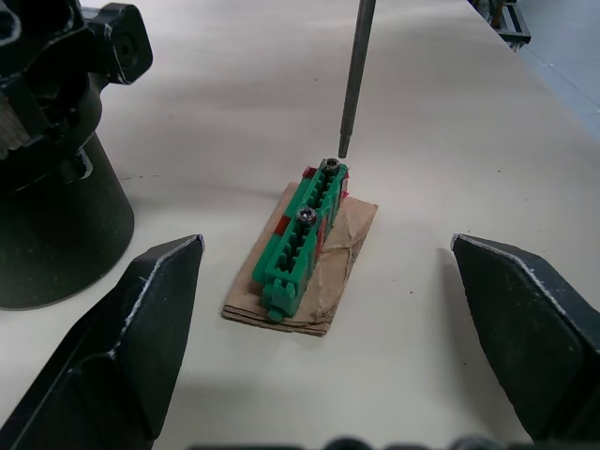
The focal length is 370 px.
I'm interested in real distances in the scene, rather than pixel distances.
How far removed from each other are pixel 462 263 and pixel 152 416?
0.266 feet

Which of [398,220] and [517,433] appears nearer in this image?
[517,433]

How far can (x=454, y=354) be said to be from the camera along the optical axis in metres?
0.088

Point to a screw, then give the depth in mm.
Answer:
[329, 166], 111 mm

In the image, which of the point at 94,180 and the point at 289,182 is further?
the point at 289,182

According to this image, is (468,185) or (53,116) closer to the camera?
(53,116)

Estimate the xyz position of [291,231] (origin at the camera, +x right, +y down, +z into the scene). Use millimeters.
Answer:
(-2, 2, 95)

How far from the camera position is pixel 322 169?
111 mm

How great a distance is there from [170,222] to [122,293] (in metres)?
0.048

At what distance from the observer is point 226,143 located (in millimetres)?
142

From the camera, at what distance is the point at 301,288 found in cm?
9.1

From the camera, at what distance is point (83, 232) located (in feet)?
0.296

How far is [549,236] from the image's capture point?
11.1cm

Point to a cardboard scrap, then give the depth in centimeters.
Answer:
[327,272], 10.0 centimeters

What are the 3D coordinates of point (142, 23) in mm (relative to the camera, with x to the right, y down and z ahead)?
(-31, -39, 72)

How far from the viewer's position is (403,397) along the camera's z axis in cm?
8.1

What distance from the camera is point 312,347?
0.294 ft

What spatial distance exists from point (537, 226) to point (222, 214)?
99 mm
